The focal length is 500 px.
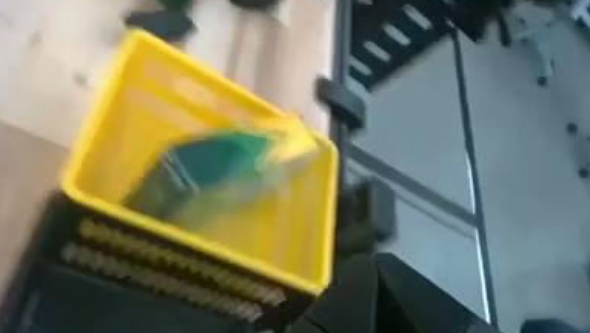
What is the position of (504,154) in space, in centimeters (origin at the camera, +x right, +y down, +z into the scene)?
(112.2, -6.2, 260.1)

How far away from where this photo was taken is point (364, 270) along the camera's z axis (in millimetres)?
94

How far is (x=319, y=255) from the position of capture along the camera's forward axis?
0.984ft

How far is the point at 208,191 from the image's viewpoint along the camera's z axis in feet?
0.837

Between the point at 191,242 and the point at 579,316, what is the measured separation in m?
2.646

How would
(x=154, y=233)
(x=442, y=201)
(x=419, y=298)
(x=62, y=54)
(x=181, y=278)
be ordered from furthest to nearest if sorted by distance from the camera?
(x=442, y=201), (x=62, y=54), (x=181, y=278), (x=154, y=233), (x=419, y=298)

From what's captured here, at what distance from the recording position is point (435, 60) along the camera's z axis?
8.512 ft

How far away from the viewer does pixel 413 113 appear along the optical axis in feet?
7.308

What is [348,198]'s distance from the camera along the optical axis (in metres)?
0.380

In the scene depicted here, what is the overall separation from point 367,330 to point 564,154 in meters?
3.539

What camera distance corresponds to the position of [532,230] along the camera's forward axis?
7.971ft

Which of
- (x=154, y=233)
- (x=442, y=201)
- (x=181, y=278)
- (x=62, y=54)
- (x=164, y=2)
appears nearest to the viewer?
(x=154, y=233)

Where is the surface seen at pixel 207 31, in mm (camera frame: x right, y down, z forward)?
(-69, -107, 410)

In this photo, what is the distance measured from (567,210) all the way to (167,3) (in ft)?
9.745

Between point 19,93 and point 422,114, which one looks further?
point 422,114

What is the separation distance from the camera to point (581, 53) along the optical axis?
4.354 m

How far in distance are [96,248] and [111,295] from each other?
33 mm

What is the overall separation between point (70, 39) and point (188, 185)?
152 mm

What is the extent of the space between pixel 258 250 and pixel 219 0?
0.225 meters

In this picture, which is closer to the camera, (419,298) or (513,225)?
(419,298)

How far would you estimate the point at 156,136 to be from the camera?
0.334 m

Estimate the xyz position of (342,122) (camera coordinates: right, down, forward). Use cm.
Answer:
(4.5, -4.1, 46.7)
